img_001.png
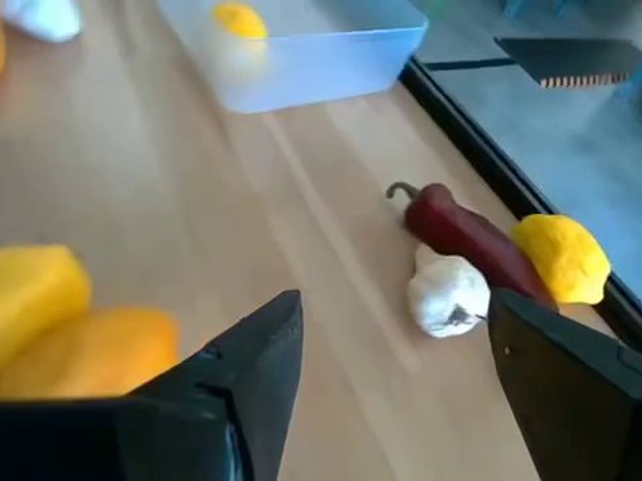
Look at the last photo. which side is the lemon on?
Right
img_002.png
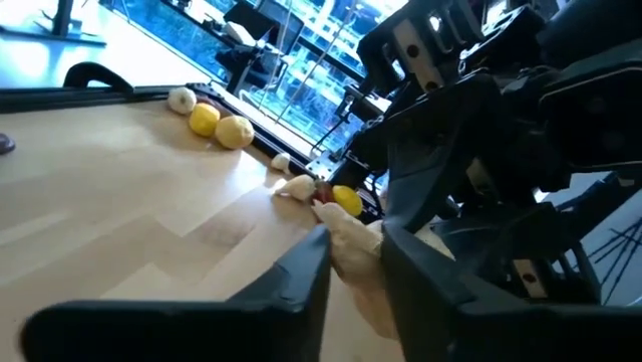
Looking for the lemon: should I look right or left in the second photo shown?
Left
